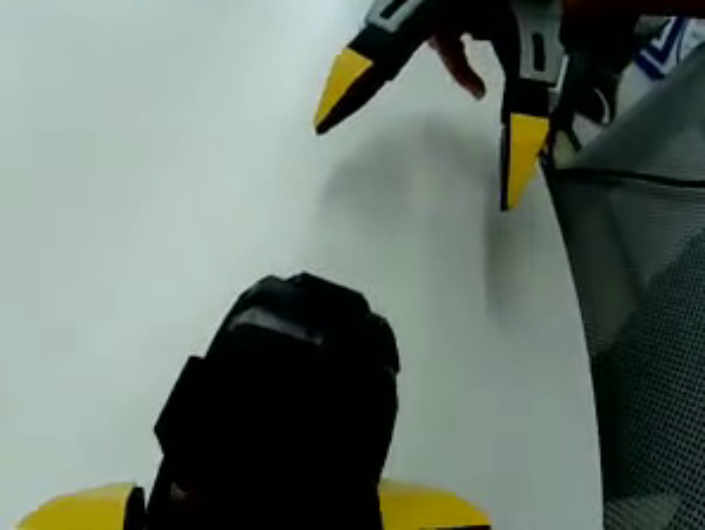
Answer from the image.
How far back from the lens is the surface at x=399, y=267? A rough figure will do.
about 267 millimetres
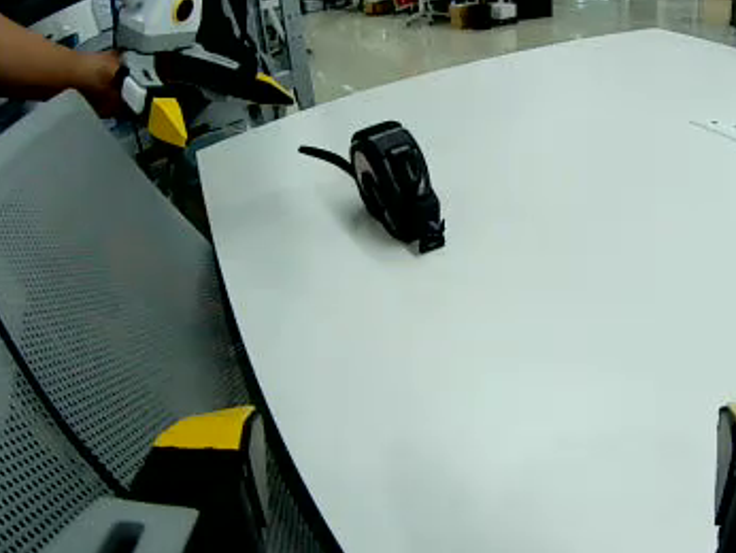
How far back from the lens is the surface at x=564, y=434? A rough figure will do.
about 216 millimetres
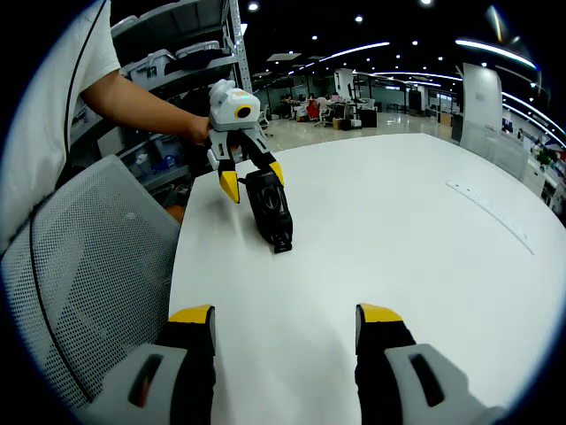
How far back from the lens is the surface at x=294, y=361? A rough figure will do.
about 127 millimetres
